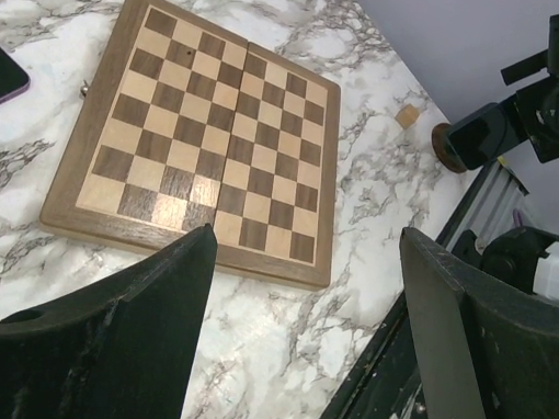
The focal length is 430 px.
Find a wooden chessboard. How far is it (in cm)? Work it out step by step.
Location: (202, 128)
Edge pixels: (83, 105), (333, 203)
Apparent size = sqrt((333 - 83)^2 + (203 - 105)^2) = 269 px
Real size: about 28.5 cm
Distance = focal length * real size / apparent size = 430 * 28.5 / 269 = 45.6 cm
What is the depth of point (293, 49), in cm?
62.0
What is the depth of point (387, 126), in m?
0.674
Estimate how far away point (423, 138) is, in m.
0.717
